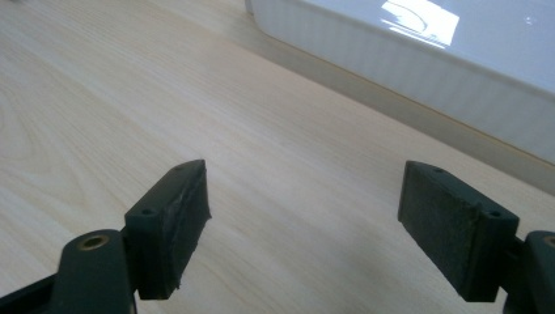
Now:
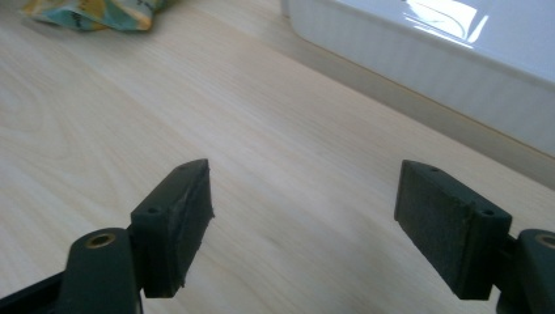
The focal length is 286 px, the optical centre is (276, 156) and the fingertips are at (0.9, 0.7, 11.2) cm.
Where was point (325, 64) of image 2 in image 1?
[296, 63]
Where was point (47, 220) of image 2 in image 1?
[12, 221]
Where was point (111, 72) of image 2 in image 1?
[76, 72]
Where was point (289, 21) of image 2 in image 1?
[253, 18]
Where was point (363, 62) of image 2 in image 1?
[340, 62]
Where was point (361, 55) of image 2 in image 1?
[339, 56]
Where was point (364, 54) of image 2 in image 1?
[342, 55]
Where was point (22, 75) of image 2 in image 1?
out of view
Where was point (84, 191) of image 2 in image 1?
[50, 191]
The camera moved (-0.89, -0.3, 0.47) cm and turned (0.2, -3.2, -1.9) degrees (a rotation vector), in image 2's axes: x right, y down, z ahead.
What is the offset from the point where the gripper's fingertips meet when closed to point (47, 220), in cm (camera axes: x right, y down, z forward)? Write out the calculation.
Same point in image 1: (12, 221)
Lens distortion: small
With the camera's turn undone = (12, 221) rotated by (-0.2, 3.2, 1.9) degrees = (38, 211)
Parallax in x = 38 - 47 = -9 px, too small to triangulate
Depth: about 13.8 cm
Right of the camera: about -11.2 cm
Down from the camera: about 3.1 cm
Offset = (right, down, depth) - fingertips = (-11.2, 3.1, 13.8) - (0.9, 0.7, 11.2) = (-12.1, 2.4, 2.6) cm
Between the fingers? no
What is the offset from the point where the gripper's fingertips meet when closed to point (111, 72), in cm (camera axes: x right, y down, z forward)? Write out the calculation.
Same point in image 1: (76, 72)
Lens distortion: small
With the camera's turn undone = (76, 72) rotated by (-0.2, 3.2, 1.9) degrees = (102, 70)
Parallax in x = 102 - 111 = -9 px, too small to triangulate
Depth: about 18.1 cm
Right of the camera: about -10.6 cm
Down from the camera: about -5.4 cm
Offset = (right, down, depth) - fingertips = (-10.6, -5.4, 18.1) - (0.9, 0.7, 11.2) = (-11.5, -6.1, 6.9) cm
Between the fingers? no
